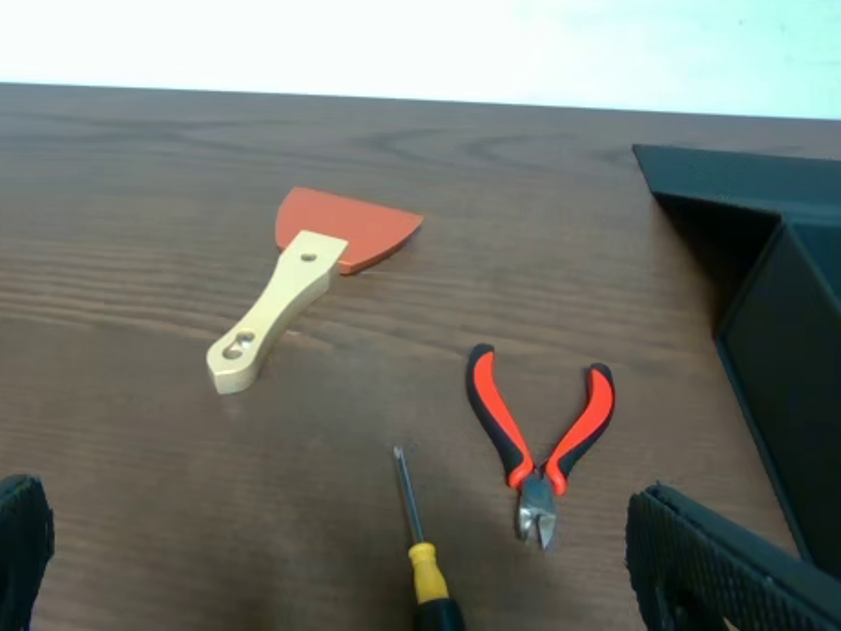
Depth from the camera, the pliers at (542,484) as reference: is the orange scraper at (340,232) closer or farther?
farther
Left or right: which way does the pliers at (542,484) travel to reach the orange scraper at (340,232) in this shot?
left
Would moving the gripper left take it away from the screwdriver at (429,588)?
yep
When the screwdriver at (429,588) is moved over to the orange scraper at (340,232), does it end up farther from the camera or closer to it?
farther
